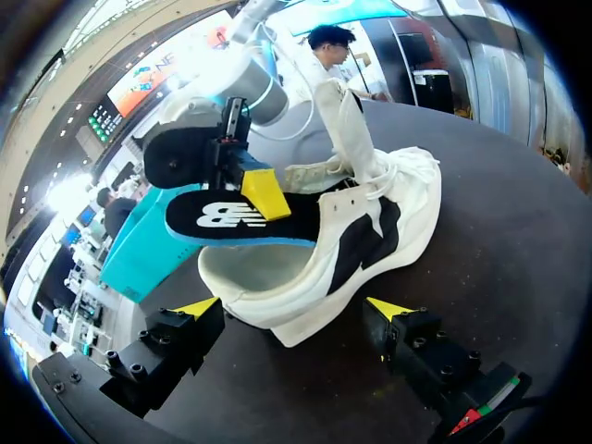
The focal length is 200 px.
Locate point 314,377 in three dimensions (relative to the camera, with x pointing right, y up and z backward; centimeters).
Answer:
(2.0, -14.4, -14.5)

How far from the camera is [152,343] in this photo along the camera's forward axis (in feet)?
0.155

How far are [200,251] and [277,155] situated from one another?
0.321 m

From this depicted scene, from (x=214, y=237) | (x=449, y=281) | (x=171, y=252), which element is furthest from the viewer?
(x=171, y=252)

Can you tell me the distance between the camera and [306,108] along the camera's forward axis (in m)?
0.752

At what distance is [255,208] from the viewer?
0.139 m

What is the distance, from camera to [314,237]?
13.5cm

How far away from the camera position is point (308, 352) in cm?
16.6

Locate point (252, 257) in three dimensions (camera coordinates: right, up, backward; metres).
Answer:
(-0.036, -0.027, -0.164)

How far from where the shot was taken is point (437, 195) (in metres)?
0.150

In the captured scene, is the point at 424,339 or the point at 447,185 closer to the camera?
the point at 424,339

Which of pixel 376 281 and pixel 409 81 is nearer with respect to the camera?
pixel 376 281

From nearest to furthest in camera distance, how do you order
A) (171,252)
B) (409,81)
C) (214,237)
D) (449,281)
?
(214,237), (449,281), (171,252), (409,81)

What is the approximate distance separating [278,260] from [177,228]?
8.9 centimetres

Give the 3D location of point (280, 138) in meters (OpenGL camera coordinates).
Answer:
(-0.045, 0.295, -0.607)

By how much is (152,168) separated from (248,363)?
23.3 cm

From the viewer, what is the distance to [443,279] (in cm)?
14.6

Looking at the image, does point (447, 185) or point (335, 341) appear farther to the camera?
point (447, 185)

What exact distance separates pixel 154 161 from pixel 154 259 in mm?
304

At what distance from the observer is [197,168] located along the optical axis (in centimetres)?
17.6

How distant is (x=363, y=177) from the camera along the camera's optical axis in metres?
0.137

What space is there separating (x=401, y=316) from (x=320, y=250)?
68 mm

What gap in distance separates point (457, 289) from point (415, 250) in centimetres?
6.2
